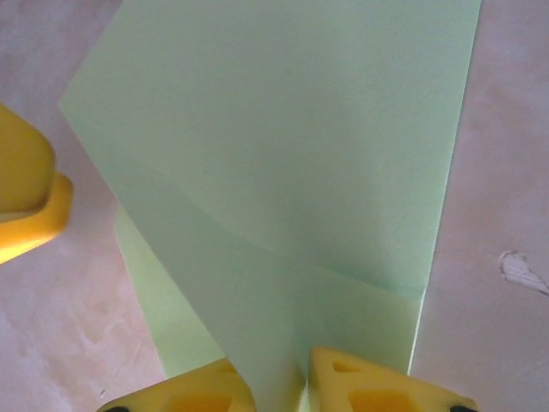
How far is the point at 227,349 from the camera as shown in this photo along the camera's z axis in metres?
0.105

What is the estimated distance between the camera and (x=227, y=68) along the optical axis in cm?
12.6

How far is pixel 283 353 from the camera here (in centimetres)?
9.2

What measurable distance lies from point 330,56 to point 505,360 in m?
0.086

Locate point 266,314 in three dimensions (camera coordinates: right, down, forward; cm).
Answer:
(-0.2, 2.9, 10.2)

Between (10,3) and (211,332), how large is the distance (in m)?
0.200

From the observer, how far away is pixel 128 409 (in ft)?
0.207

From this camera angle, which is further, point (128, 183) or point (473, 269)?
point (128, 183)

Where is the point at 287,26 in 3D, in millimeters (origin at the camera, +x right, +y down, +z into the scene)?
(4, -54, 118)

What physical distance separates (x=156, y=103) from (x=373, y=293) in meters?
0.099

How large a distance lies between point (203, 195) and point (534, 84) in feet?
0.297

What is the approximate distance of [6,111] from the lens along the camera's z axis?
7.2cm

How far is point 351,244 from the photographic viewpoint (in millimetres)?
96

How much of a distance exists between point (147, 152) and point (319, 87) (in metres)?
0.064

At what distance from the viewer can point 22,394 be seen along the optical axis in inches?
5.53

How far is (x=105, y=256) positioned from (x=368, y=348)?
0.094 metres

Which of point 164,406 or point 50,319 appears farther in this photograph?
point 50,319

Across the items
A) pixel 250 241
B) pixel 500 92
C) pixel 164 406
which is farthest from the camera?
pixel 250 241

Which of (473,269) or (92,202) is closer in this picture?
(473,269)

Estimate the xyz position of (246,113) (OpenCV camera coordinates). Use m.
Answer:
(-0.008, -0.028, 0.119)

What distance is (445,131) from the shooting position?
9.1cm

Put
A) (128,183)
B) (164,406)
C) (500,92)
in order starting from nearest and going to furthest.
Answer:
(164,406) → (500,92) → (128,183)

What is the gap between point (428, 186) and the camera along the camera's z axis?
0.090 m
